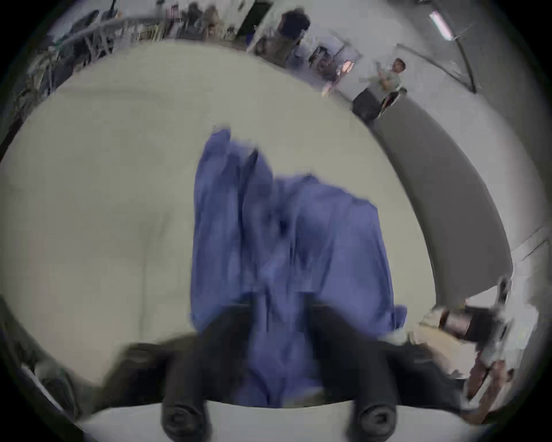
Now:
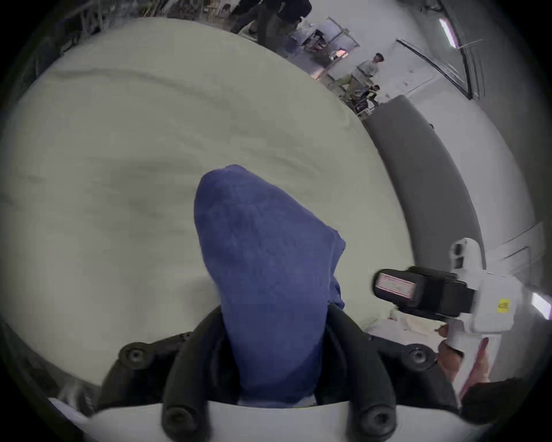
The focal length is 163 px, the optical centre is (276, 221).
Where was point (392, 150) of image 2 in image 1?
[402, 153]
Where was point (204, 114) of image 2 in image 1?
[178, 122]
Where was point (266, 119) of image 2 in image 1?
[245, 123]
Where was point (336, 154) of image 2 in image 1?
[333, 156]
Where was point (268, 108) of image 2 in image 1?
[250, 114]
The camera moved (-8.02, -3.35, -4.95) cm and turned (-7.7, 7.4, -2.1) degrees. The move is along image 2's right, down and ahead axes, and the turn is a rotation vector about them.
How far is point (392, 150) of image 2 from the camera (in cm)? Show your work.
In image 1: (402, 153)
Lens distortion: too large to triangulate
Estimated depth ≈ 94.7 cm
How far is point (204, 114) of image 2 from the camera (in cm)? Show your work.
In image 1: (178, 122)
Lens distortion: too large to triangulate
Estimated depth ≈ 24.1 cm
